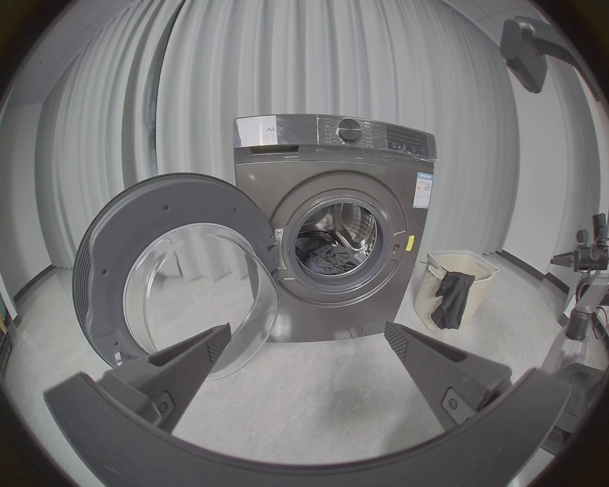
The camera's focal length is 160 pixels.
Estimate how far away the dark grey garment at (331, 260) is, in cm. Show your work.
Actual size ≈ 14.1 cm
Edge pixels: (320, 267), (349, 250)
Apparent size = √((349 − 320)² + (267 − 250)²) = 34 px
Depth = focal length × actual size / apparent size = 160 × 14.1 / 34 = 66.4 cm
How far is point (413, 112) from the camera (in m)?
0.788
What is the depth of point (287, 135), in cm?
36.4
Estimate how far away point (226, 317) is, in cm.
79.1
